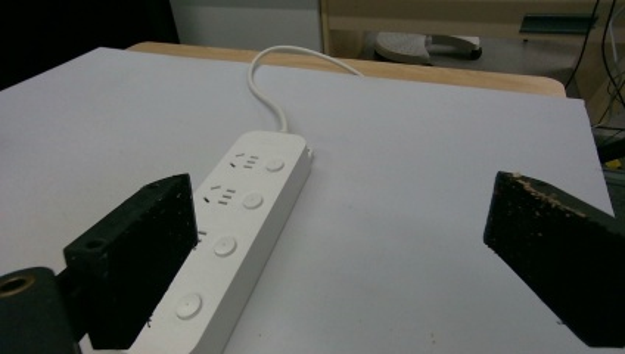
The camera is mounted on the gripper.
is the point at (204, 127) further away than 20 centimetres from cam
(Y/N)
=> Y.
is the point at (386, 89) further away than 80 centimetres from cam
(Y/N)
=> N.
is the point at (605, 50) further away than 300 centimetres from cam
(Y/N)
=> N.
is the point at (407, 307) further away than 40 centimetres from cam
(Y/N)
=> N.
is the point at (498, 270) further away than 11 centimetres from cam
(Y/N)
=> Y.
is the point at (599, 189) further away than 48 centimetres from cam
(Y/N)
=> N.
